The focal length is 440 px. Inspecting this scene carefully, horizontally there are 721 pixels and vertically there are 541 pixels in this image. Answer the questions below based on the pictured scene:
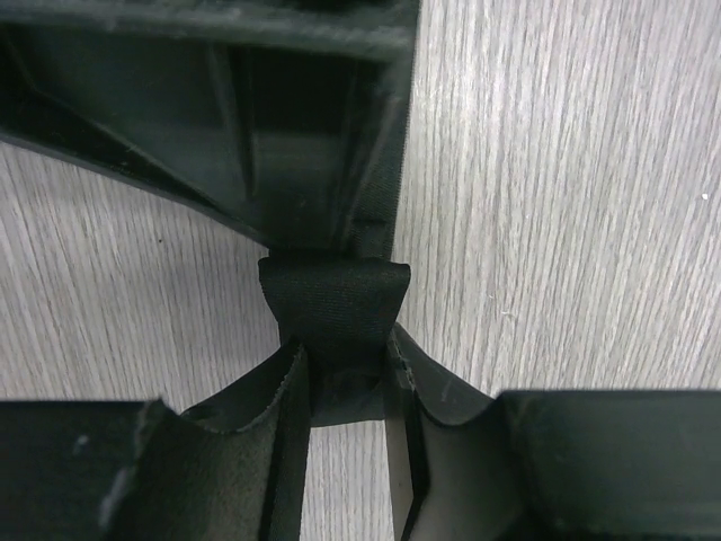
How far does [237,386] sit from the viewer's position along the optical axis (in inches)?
3.53

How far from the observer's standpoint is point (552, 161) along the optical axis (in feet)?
0.45

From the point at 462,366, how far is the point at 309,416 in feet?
0.22

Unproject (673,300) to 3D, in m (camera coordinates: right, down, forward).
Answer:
(0.112, 0.010, 0.157)

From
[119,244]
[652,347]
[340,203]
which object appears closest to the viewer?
[340,203]

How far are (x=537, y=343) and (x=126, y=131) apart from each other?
144mm

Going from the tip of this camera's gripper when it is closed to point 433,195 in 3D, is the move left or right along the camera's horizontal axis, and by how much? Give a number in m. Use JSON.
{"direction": "right", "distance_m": 0.026}

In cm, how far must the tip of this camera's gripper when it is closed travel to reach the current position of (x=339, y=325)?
2.7

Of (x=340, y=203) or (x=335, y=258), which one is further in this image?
(x=335, y=258)

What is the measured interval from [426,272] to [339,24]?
10.3 centimetres

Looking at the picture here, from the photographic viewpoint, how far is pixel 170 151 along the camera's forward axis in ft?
0.28

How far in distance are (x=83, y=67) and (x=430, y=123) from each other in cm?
9.2

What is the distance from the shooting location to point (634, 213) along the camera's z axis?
0.14 m

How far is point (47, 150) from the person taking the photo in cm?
7.3

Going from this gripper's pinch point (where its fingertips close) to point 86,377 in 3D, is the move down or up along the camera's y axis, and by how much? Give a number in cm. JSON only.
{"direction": "down", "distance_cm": 2.0}

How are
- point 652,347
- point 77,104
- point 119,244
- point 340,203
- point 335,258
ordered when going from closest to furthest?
point 77,104, point 340,203, point 335,258, point 119,244, point 652,347

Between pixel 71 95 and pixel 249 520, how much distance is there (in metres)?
0.07

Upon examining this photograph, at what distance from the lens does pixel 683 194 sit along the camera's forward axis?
0.14 metres

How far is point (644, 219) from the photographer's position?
0.15 metres

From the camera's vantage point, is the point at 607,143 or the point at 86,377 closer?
the point at 607,143

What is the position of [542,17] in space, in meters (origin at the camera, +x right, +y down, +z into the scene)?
(0.051, -0.072, 0.123)

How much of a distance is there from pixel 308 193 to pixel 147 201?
0.07 meters

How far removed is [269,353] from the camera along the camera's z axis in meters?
0.16

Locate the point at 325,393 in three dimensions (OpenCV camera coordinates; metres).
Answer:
(-0.011, 0.037, 0.137)

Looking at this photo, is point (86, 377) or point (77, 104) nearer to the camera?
point (77, 104)

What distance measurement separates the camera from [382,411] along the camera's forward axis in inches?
5.85

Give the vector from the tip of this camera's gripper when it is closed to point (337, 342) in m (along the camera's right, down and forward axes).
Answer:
(-0.003, 0.001, -0.024)
